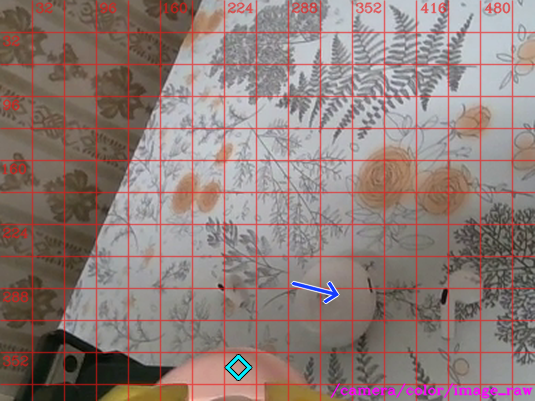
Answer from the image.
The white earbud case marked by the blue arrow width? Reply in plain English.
It's about 4.5 centimetres across.
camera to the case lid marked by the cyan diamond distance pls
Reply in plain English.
That's 12.0 centimetres.
